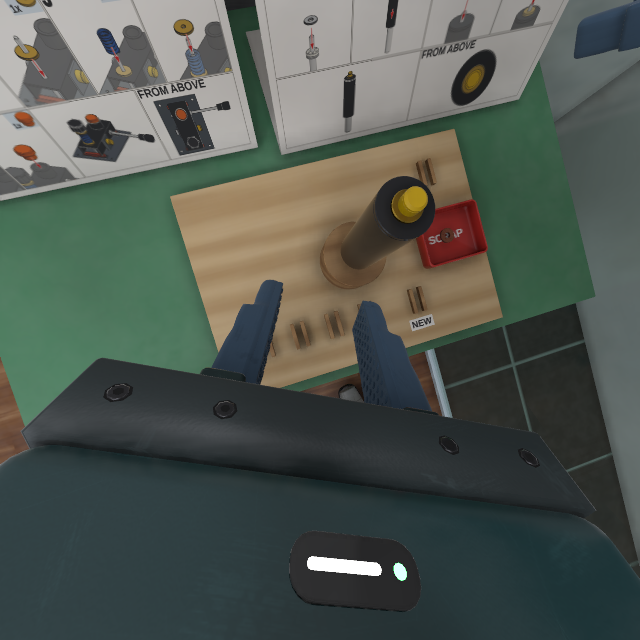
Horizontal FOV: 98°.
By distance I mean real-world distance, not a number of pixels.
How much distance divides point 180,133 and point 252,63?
172mm

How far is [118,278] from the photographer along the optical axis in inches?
16.43

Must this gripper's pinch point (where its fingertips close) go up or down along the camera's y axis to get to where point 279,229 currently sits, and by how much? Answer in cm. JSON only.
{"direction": "up", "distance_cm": 13.1}

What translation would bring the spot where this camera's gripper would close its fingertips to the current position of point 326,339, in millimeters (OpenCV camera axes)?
(10, 38, 282)

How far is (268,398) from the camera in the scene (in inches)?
2.45

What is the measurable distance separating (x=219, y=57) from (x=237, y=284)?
0.899 ft

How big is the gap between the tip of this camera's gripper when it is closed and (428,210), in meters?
0.14

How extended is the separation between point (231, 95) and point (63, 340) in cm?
42.1

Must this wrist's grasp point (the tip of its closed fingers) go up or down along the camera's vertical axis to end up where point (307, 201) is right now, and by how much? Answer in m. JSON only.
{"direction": "up", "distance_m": 0.175}

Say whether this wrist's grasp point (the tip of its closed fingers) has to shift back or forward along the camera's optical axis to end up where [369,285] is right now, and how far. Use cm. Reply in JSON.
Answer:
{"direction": "forward", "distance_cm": 28.8}

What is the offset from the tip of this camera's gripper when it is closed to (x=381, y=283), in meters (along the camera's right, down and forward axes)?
(0.098, -0.051, 0.290)

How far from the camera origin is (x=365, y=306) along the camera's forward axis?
0.14 metres

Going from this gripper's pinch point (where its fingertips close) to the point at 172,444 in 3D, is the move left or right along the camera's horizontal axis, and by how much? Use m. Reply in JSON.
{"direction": "left", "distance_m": 0.026}

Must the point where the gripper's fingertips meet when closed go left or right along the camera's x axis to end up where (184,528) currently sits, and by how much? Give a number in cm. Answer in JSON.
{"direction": "left", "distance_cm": 1.9}

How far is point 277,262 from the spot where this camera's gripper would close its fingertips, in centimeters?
29.1

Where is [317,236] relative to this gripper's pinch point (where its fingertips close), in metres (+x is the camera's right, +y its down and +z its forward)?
(-0.004, -0.122, 0.278)

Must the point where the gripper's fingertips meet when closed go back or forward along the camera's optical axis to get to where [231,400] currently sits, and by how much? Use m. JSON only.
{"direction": "back", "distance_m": 0.093}

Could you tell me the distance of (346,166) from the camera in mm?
433

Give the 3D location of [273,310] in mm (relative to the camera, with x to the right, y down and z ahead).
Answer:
(-20, -4, 119)

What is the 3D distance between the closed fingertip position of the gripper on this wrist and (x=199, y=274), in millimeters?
321
